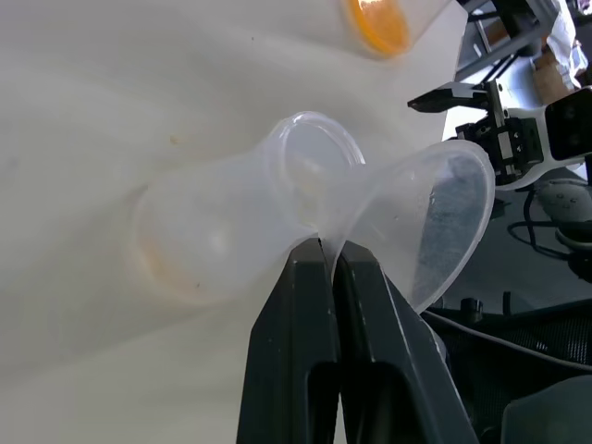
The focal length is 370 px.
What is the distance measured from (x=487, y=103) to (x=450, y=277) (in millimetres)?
240

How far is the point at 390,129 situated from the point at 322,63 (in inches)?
3.89

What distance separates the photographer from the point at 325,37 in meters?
0.366

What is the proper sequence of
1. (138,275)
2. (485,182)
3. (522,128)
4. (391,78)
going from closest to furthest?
1. (485,182)
2. (138,275)
3. (522,128)
4. (391,78)

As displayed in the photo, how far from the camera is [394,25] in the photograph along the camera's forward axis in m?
0.430

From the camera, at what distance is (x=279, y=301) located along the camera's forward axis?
69mm

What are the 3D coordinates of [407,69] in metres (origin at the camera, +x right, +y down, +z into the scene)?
(0.134, -0.184, 0.432)

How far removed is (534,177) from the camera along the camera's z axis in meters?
0.297

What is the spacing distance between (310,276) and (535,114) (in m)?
0.307

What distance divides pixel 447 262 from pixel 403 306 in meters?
0.073

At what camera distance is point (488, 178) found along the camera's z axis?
0.393 feet

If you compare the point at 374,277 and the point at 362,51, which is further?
the point at 362,51

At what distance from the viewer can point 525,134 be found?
11.50 inches

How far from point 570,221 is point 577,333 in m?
0.192

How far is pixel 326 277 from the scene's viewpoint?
7.1 cm

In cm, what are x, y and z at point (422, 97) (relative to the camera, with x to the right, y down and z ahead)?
(11.4, -11.3, 32.4)

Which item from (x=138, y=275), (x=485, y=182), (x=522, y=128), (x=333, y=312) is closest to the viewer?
(x=333, y=312)

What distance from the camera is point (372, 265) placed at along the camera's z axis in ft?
0.250

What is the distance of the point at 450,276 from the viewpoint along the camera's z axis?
0.436ft

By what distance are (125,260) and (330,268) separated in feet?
0.517

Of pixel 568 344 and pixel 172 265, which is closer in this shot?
pixel 172 265

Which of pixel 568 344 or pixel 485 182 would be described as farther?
pixel 568 344

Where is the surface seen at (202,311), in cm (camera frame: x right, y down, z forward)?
(-5.5, 5.2, 21.5)
